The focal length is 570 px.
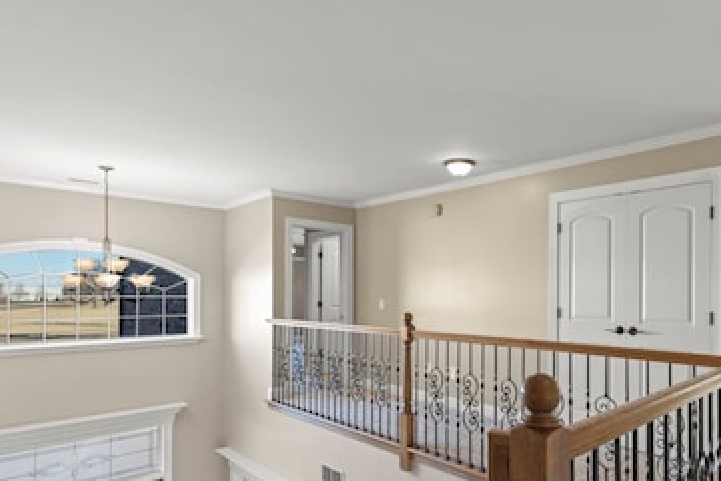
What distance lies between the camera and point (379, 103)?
3518 millimetres

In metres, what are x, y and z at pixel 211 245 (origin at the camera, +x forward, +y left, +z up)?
(7.34, 1.76, -0.10)

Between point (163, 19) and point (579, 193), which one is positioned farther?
point (579, 193)

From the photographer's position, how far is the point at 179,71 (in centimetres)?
319

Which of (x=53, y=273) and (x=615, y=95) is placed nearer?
(x=615, y=95)

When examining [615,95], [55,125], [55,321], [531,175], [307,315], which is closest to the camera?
[615,95]

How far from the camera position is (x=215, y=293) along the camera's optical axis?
7295 mm

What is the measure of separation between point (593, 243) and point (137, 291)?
16.6ft

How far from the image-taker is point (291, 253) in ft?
21.6

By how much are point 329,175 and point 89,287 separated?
3.00m

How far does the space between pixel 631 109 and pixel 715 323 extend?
155 centimetres

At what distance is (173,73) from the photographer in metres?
3.21

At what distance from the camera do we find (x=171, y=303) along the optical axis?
7081mm

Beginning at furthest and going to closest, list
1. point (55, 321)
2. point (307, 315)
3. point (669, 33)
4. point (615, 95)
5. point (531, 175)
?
point (307, 315) > point (55, 321) > point (531, 175) > point (615, 95) > point (669, 33)

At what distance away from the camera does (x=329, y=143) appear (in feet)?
14.8

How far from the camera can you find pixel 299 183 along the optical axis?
6.05 metres

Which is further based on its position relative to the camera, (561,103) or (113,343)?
(113,343)

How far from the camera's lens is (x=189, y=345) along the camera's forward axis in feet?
23.1

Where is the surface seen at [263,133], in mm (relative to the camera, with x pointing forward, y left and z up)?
(4302, 654, 744)

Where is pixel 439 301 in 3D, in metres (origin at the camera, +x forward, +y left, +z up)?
(6.00, -0.87, -0.66)

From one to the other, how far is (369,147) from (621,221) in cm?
204

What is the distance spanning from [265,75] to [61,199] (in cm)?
415

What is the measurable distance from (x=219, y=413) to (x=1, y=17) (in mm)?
5412
